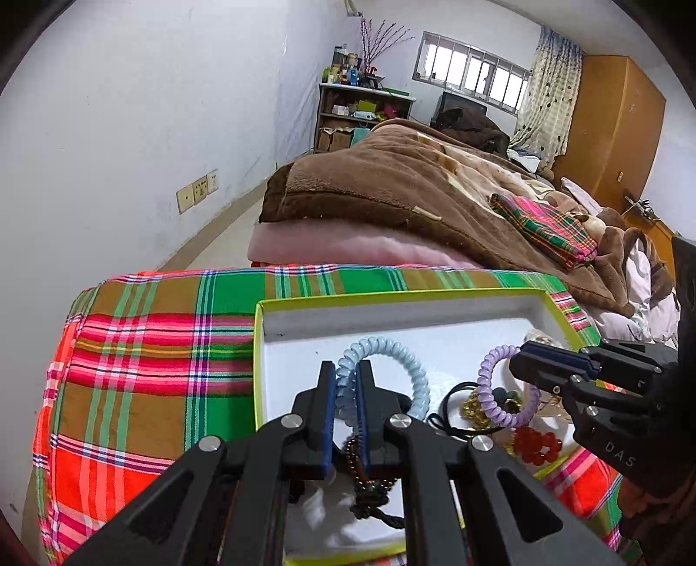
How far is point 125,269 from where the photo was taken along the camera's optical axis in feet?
2.02

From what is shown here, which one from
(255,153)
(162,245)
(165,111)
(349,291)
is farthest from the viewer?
(255,153)

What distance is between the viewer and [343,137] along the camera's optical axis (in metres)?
1.83

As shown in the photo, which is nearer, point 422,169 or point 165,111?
point 422,169

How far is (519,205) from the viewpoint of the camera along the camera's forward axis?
58.6cm

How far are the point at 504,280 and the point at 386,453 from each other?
0.29 metres

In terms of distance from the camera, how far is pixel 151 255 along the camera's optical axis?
726 millimetres

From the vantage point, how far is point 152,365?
148 mm

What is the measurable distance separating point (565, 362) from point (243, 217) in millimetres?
1361

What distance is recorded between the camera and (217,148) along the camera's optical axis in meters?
0.87

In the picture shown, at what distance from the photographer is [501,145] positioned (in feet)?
5.45

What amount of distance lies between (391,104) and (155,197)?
1871 millimetres

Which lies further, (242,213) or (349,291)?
(242,213)

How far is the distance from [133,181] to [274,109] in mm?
949

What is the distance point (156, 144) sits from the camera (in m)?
0.57

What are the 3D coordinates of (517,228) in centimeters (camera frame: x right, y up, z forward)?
(41.5, 17.1, 52.7)

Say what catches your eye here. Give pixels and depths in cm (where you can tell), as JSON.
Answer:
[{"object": "dark bead bracelet", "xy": [360, 474]}, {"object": "white wall", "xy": [130, 130]}, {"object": "light blue coil hair tie", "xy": [404, 356]}, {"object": "brown blanket", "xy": [391, 183], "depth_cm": 35.5}, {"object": "folded plaid cloth", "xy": [543, 227], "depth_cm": 51.1}]

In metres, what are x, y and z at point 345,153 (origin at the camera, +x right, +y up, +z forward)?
(0.003, 0.251, 0.413)
